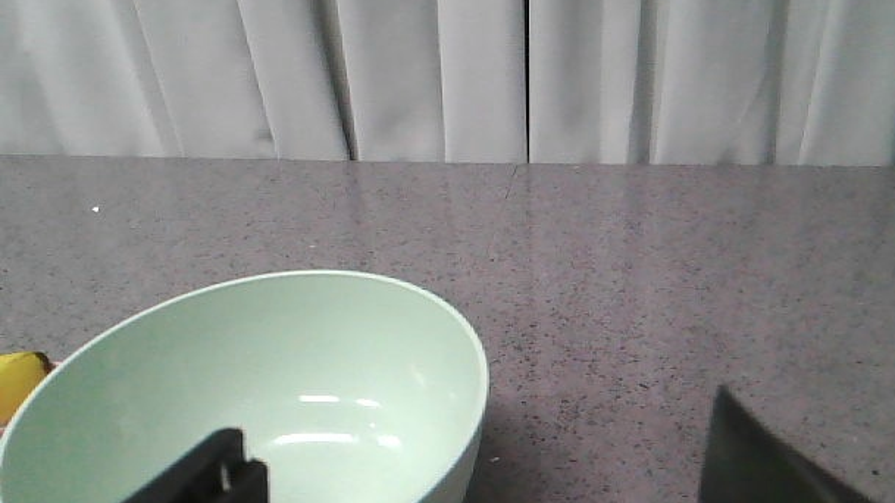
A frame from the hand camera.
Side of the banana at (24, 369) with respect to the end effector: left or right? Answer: Left.
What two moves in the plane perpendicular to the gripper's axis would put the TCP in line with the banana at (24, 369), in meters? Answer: Left: 0.268m, down: 0.134m.
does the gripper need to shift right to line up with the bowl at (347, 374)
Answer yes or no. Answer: No.
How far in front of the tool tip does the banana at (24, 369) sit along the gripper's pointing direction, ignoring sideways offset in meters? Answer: Approx. 0.288m.
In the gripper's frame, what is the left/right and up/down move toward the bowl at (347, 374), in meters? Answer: Left: 0.071m, down: 0.123m.
